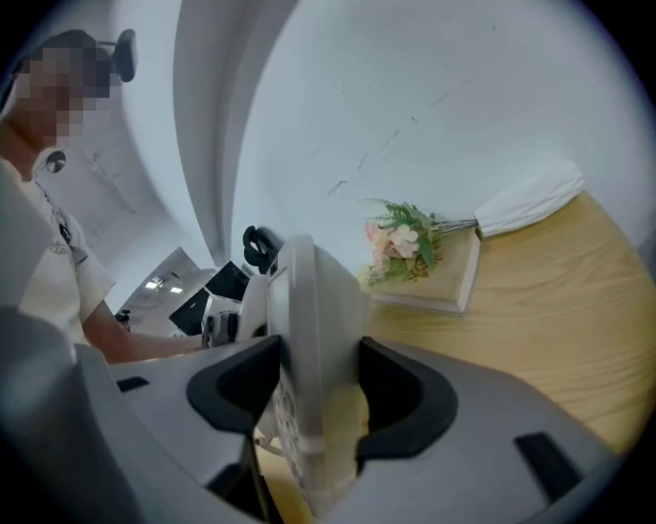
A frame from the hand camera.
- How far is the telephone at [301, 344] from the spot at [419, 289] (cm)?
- 22.4 cm
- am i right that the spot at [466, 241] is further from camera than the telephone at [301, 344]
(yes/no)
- Yes
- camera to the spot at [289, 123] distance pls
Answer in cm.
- 32.8 cm
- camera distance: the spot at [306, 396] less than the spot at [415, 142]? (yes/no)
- Yes
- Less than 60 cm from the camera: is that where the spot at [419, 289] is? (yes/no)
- Yes
